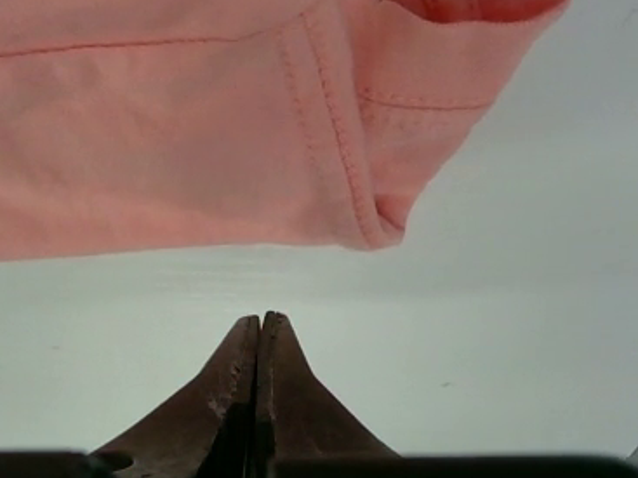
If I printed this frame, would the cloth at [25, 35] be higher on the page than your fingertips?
Yes.
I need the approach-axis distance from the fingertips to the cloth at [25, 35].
Around 2 centimeters.
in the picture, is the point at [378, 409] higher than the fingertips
No.
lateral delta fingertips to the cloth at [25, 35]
Left 4 centimeters.
